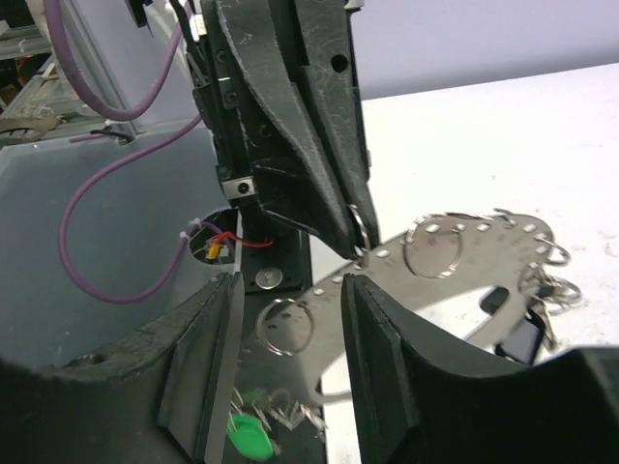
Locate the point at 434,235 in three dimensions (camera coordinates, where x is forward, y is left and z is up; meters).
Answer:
(0.149, -0.044, -0.001)

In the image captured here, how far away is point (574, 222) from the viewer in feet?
1.561

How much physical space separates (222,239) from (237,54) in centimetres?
34.7

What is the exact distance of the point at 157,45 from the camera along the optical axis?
2.063ft

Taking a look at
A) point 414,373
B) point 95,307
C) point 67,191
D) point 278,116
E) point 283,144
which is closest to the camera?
point 414,373

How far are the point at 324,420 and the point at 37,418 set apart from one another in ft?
1.171

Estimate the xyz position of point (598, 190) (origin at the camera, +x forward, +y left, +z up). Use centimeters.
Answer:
(50.4, -34.4, 4.9)

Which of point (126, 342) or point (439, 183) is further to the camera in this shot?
point (439, 183)

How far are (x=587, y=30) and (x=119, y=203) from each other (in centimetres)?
76.2

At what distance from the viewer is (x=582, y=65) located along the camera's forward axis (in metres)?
0.699

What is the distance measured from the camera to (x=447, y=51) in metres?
0.667

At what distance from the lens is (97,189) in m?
0.629

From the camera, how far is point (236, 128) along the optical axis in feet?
0.679

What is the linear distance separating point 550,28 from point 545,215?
351 mm

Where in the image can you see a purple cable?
(63, 232)

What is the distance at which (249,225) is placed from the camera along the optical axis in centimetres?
50.5

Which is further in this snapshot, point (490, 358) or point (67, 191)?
point (67, 191)

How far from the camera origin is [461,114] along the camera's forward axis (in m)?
0.638
